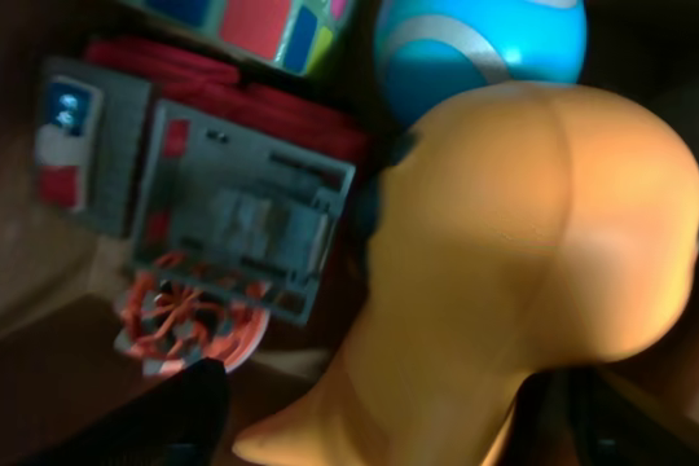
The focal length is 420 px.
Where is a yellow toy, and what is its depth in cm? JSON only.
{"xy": [532, 245], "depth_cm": 7.8}
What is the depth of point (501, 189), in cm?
7.9
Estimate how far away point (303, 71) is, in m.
0.12
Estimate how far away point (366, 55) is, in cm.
14.8
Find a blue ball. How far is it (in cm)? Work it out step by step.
Position in the image: (457, 45)
Endpoints: (376, 62), (581, 62)
Size in pixels = 581 - 376 = 205 px
True size: about 5.4 cm
Distance from the camera = focal length * true size / size in pixels = 420 * 5.4 / 205 = 11.1 cm
